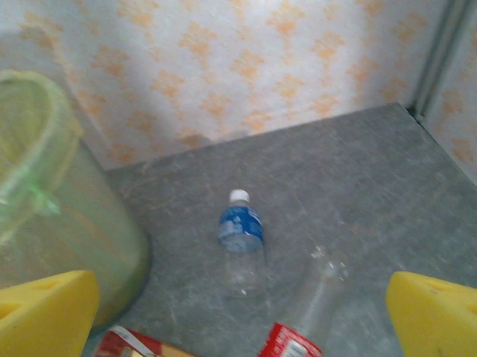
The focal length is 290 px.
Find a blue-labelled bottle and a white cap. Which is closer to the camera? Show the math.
Blue-labelled bottle: pixel (241, 236), depth ≈ 40.6 cm
White cap: pixel (237, 195), depth ≈ 47.2 cm
Compare the depths: 40.6 < 47.2
Closer to the camera: blue-labelled bottle
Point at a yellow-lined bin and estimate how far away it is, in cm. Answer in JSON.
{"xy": [65, 222], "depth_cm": 27.7}
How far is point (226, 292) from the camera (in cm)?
42.1
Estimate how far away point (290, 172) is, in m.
0.543
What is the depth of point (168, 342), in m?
0.391
